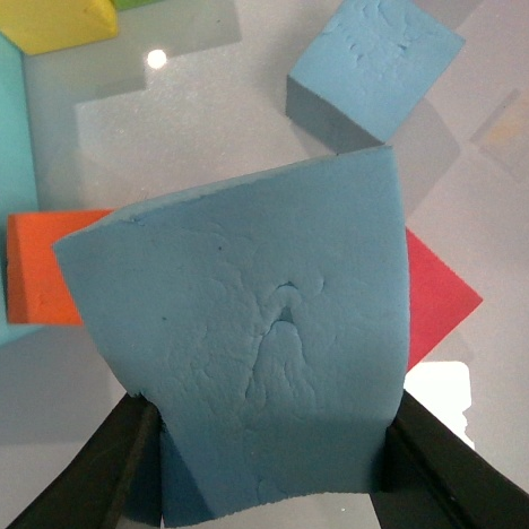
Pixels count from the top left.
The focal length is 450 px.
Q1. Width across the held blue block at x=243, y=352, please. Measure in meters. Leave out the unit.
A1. 0.055

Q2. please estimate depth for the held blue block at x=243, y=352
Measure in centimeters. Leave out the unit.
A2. 8.2

